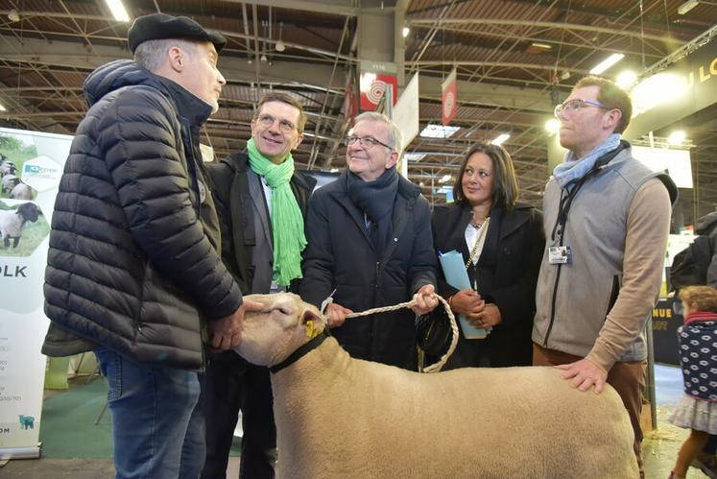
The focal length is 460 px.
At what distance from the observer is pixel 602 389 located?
66.0 inches

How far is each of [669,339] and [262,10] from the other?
33.9 feet

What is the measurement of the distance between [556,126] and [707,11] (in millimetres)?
3324

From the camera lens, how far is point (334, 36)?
1023 cm

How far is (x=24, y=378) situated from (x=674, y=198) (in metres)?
4.92

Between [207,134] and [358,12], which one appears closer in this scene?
[358,12]

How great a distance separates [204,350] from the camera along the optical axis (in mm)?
1554

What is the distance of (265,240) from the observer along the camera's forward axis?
2.16 m

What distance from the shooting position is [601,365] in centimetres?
172

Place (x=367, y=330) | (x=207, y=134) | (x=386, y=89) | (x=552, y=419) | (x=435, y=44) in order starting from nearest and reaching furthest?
(x=552, y=419) → (x=367, y=330) → (x=386, y=89) → (x=435, y=44) → (x=207, y=134)

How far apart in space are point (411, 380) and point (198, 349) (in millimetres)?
767

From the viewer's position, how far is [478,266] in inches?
95.2

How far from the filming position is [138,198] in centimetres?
129

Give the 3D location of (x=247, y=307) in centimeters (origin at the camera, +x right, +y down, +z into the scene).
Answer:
(-39, 24, 162)

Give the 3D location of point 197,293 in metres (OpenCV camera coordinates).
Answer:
(-0.50, 0.17, 1.43)

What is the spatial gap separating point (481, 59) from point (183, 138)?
11.0 metres

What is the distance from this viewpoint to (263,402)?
2188mm

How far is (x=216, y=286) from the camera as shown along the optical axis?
1.45 m

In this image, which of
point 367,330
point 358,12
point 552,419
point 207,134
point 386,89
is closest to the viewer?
point 552,419

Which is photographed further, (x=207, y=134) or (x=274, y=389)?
(x=207, y=134)

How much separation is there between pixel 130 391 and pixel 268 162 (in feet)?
3.98

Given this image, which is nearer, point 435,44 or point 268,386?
point 268,386

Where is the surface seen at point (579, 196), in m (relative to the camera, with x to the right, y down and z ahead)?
(0.98, -0.19, 2.06)
